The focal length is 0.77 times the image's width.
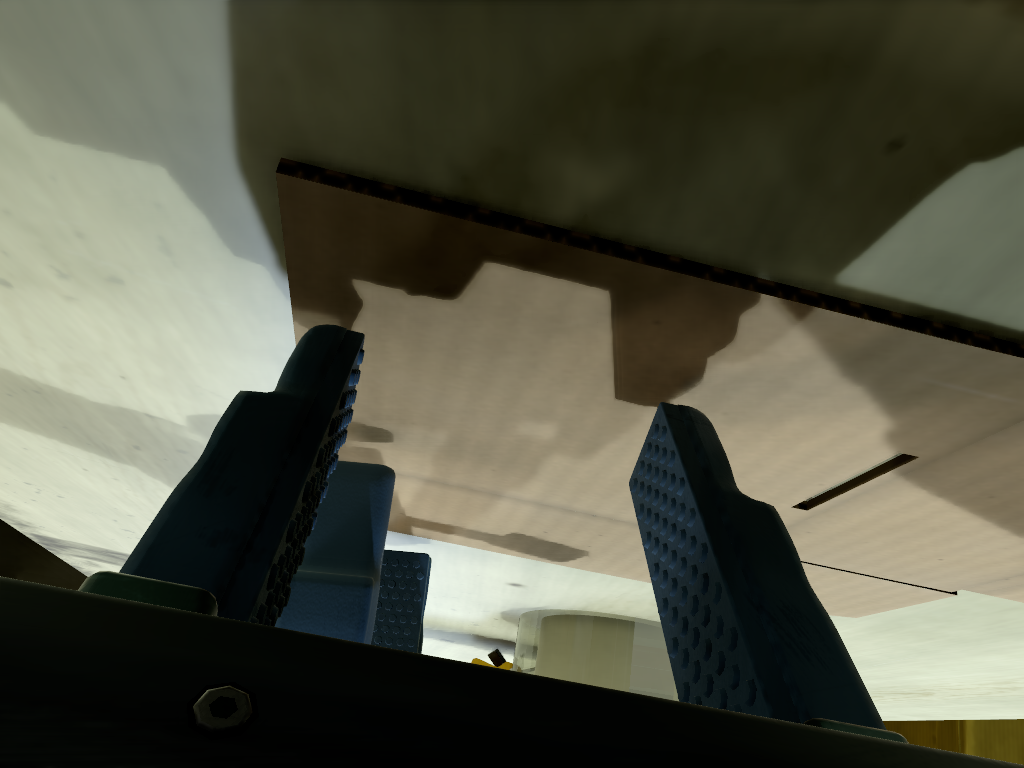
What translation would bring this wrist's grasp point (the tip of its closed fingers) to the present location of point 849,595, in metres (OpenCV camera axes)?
(0.123, 0.071, 0.132)

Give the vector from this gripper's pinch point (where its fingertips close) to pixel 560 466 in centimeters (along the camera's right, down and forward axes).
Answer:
(1.5, 1.7, 5.8)

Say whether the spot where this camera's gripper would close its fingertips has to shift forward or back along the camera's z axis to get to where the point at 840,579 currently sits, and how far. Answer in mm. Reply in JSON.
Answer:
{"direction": "forward", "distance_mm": 115}

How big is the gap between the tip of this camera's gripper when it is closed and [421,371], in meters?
0.03

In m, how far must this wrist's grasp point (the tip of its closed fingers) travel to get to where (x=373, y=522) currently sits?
0.06

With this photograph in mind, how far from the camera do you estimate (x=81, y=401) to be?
23.2 cm

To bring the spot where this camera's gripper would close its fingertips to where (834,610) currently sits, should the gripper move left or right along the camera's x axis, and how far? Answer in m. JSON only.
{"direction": "right", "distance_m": 0.128}

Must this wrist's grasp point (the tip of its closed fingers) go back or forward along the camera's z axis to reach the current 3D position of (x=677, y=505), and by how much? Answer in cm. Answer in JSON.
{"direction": "back", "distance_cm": 2.5}

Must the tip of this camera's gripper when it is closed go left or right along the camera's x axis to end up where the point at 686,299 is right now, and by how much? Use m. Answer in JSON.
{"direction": "right", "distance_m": 0.030}

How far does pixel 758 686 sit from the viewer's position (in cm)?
9.1

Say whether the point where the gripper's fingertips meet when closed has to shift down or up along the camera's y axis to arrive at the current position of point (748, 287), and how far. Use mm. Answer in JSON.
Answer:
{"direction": "up", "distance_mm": 21}

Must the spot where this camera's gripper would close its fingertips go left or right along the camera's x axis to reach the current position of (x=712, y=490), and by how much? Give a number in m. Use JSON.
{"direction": "right", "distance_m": 0.033}

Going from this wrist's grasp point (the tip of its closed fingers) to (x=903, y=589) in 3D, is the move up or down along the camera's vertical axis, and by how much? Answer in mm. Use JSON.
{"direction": "down", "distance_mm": 64}

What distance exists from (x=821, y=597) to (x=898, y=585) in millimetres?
36

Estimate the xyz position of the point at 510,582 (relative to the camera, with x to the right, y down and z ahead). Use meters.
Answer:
(-0.001, 0.093, 0.372)

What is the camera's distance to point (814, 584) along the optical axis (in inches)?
10.97

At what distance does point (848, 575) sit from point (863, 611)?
53 millimetres

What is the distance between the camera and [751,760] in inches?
2.49

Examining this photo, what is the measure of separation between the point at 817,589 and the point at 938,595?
0.126 feet

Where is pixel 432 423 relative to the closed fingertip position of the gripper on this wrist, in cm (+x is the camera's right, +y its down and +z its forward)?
(-1.8, 0.5, 4.4)
